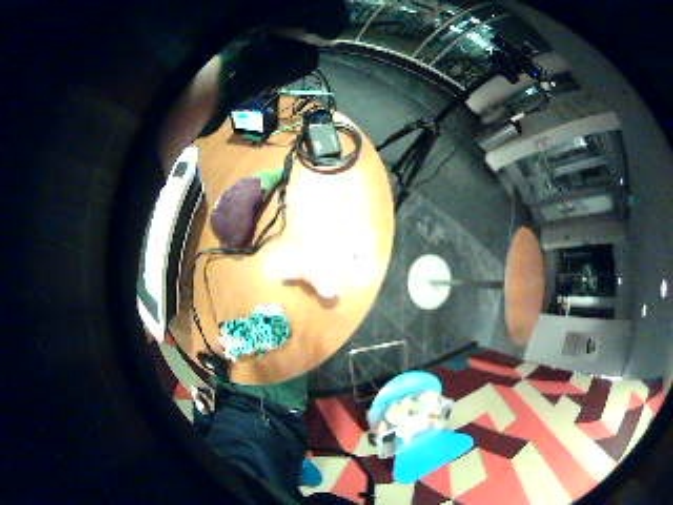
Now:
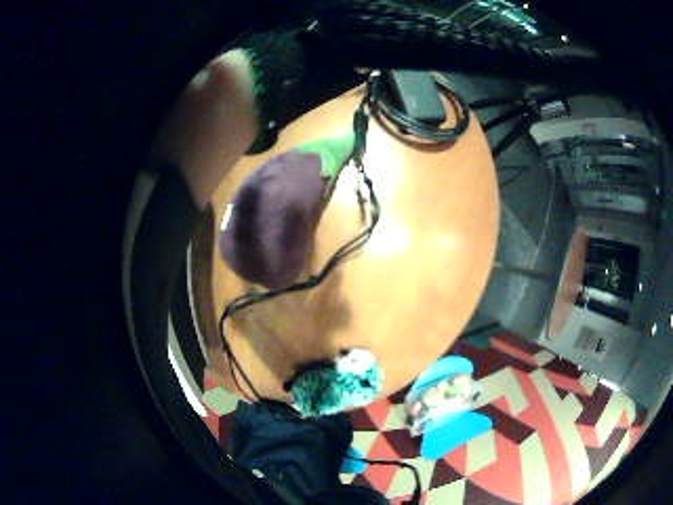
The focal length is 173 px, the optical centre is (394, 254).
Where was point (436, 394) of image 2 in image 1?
[400, 411]
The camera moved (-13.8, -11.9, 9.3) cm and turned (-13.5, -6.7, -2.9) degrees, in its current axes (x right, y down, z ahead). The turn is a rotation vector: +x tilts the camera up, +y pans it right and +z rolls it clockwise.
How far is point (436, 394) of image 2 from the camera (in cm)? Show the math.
In image 1: (400, 411)
Lens distortion: too large to triangulate
Depth by eye ≈ 68.1 cm
